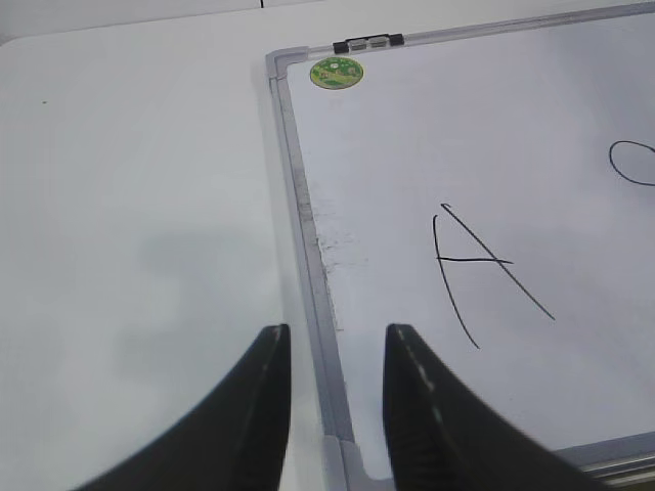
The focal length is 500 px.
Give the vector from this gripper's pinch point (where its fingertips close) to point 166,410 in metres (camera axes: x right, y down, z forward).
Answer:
(-0.100, 0.075, 0.187)

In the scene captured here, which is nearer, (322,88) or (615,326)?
(615,326)

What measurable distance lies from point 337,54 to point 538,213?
269 millimetres

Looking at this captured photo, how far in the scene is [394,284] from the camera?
1.158ft

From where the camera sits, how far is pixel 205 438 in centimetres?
7.3

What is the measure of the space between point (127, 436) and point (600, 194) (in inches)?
14.71

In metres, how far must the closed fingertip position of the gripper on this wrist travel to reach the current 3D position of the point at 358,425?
0.193

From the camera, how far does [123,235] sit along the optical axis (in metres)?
0.394

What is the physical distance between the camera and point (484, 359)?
316 mm

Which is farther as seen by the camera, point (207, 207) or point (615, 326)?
point (207, 207)

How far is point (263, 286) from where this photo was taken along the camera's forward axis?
358 mm

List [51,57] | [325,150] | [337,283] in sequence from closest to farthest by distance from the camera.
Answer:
[337,283]
[325,150]
[51,57]

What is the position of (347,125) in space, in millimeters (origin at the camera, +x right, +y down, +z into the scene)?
(18, -95, 460)

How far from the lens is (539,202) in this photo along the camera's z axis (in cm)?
39.3

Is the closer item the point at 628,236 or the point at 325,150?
the point at 628,236

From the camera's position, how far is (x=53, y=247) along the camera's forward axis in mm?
390

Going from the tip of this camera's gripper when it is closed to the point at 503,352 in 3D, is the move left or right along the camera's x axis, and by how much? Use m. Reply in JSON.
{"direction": "right", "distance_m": 0.108}

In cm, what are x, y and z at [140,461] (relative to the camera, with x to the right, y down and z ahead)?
(-2.4, 3.0, 6.6)

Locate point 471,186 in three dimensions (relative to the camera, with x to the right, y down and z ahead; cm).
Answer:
(11.6, -3.4, 40.6)

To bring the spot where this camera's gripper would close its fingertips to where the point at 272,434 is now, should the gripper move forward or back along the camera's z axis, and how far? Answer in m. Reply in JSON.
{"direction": "back", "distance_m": 0.029}

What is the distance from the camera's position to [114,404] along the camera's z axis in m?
0.311

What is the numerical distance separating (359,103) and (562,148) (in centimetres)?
18.2

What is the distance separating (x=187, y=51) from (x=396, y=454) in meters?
0.531

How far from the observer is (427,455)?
7.7 cm

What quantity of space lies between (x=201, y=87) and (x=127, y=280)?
0.749 feet

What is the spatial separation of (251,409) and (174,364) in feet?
0.874

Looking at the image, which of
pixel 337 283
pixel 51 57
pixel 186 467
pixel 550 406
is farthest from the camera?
pixel 51 57
